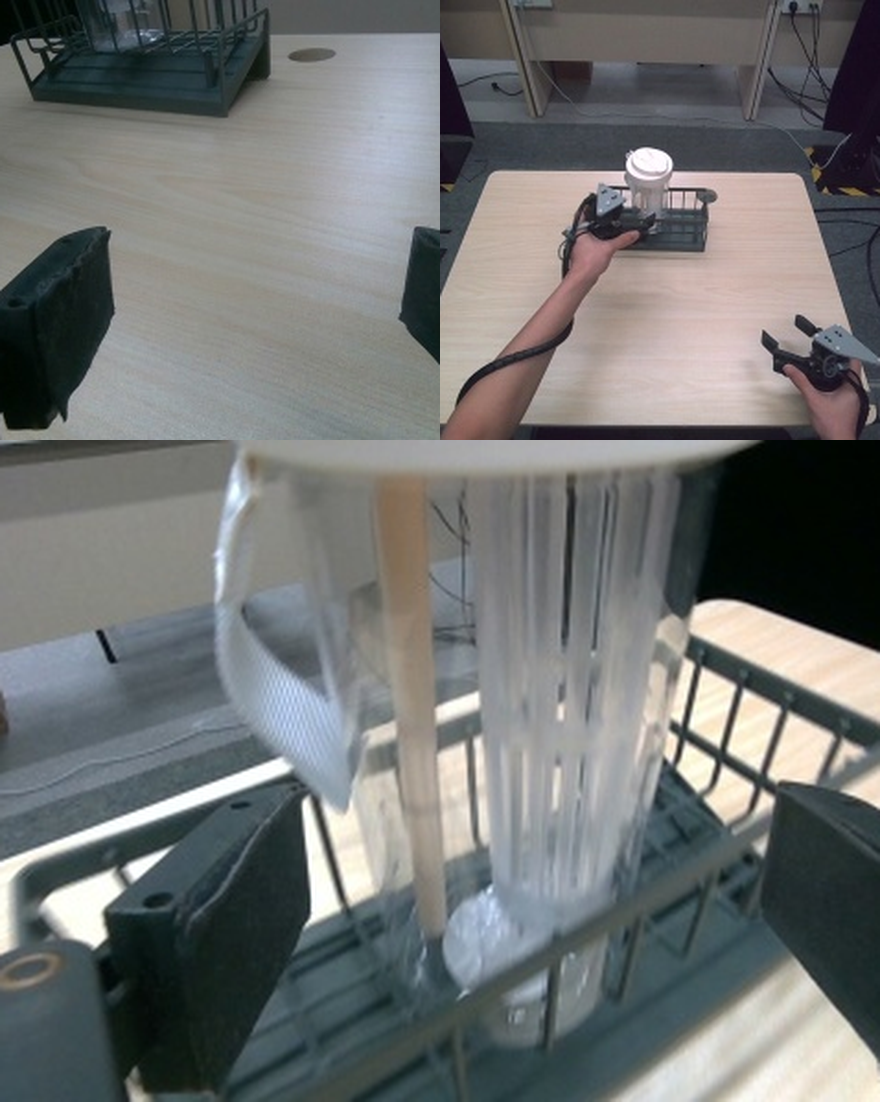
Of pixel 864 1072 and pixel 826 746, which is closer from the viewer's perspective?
pixel 864 1072

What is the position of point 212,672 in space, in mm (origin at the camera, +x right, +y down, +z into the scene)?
(-661, -286, 1809)

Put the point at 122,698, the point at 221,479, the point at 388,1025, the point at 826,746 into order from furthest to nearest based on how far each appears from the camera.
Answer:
the point at 122,698 > the point at 221,479 > the point at 826,746 > the point at 388,1025

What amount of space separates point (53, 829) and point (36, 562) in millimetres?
530

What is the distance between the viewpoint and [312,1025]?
0.640ft

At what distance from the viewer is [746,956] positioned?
0.720 ft

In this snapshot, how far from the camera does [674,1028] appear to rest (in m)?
0.20

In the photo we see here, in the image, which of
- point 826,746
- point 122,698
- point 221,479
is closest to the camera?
point 826,746

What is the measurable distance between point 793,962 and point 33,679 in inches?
82.69

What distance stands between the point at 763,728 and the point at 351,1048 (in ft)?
1.01

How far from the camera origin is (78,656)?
193.3 centimetres

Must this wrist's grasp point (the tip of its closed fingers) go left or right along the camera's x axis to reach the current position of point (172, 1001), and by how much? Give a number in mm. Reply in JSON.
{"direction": "left", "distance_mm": 49}

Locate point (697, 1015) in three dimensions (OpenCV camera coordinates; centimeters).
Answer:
(9.2, 8.7, 20.6)

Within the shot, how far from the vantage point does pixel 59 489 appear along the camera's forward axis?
45.55 inches

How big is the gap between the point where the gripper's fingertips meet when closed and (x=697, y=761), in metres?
0.26

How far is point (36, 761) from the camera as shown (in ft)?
4.91

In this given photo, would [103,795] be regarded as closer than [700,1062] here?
No

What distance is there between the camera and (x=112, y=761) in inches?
58.33

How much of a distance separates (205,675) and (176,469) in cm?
67.5

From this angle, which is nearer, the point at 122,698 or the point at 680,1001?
the point at 680,1001

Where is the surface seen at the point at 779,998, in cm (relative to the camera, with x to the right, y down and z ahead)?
(13.2, 8.8, 22.0)

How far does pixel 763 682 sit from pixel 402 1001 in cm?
18.1

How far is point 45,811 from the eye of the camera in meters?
1.35

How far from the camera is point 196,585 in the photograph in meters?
1.35

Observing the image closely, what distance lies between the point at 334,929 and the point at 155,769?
1376mm

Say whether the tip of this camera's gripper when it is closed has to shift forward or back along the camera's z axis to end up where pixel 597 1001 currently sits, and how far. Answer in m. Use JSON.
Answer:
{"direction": "forward", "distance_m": 0.091}

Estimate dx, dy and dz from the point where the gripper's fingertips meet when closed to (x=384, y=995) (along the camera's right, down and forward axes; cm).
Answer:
(-3.8, 6.8, 8.9)
